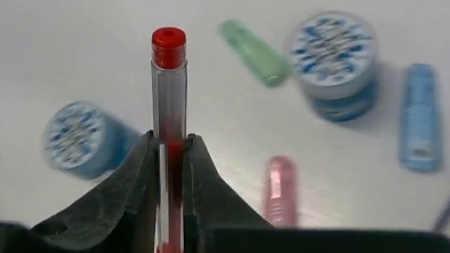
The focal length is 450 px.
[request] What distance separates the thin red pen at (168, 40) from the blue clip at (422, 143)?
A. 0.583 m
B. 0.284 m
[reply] B.
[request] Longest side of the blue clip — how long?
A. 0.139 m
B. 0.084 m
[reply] B.
